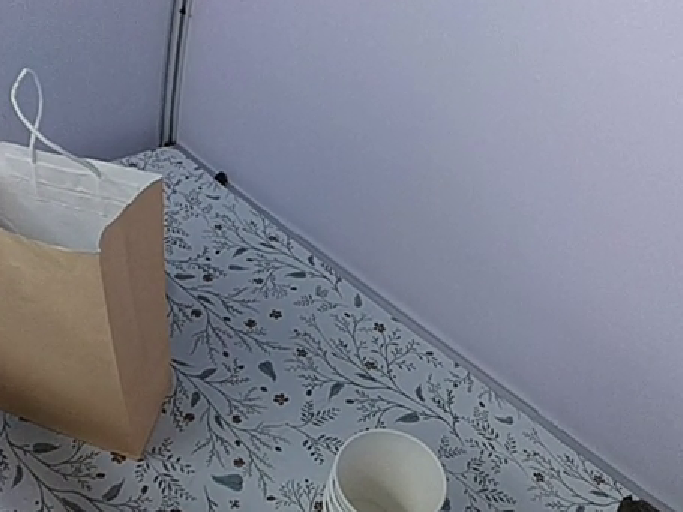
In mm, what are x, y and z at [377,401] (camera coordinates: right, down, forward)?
(43, 178, 607)

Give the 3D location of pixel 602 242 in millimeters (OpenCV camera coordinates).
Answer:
(292, -18, 523)

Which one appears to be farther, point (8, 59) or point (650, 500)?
point (8, 59)

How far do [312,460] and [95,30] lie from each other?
807mm

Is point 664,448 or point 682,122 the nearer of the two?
point 682,122

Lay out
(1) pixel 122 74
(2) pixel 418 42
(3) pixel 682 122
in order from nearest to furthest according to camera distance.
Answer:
(3) pixel 682 122
(2) pixel 418 42
(1) pixel 122 74

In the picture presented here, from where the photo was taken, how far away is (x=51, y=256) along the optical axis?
0.32 m

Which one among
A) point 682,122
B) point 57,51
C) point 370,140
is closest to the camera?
point 682,122

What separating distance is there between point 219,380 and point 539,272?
0.41 m

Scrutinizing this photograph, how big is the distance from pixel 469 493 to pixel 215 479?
279 mm

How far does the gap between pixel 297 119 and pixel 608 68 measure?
0.47m

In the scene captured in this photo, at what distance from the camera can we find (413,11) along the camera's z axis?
1.943 feet

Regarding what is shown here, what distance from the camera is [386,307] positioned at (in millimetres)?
752

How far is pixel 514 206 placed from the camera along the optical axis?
58.7 cm

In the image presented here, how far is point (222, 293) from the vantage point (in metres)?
0.70

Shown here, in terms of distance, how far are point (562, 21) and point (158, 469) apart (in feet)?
2.08

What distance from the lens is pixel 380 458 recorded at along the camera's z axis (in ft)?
1.30

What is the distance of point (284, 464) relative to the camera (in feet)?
1.68

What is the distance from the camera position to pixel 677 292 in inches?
18.71

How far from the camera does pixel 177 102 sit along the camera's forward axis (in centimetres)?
100.0

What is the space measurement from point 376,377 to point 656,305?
35.5 centimetres

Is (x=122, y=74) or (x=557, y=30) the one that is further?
(x=122, y=74)

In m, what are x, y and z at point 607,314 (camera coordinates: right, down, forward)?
(0.312, 0.067, 0.543)
